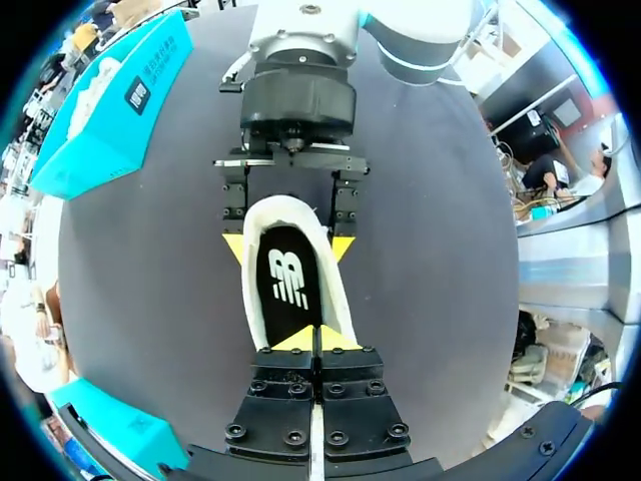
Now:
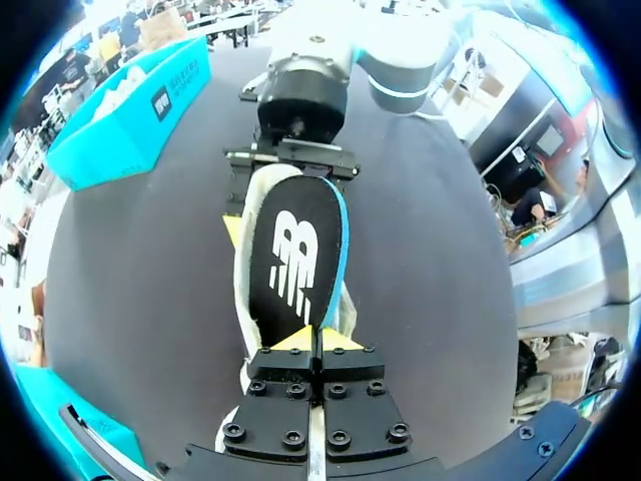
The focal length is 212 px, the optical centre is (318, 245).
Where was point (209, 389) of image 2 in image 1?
[232, 381]
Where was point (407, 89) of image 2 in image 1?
[424, 62]
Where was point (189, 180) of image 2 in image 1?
[181, 177]
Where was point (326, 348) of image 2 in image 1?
on the gripper
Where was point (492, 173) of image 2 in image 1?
[505, 131]
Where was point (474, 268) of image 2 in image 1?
[482, 256]
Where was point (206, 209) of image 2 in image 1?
[202, 207]
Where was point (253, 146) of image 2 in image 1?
[244, 147]
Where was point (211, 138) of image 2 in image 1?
[199, 123]
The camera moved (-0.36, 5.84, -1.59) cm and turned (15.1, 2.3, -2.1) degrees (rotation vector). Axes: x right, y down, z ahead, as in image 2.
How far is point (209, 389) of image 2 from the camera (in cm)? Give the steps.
In image 1: (232, 381)
Lens distortion: too large to triangulate
Depth by eye ≈ 17.2 cm
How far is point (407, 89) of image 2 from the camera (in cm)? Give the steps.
In image 1: (424, 62)
Lens distortion: too large to triangulate
Depth by eye ≈ 21.6 cm
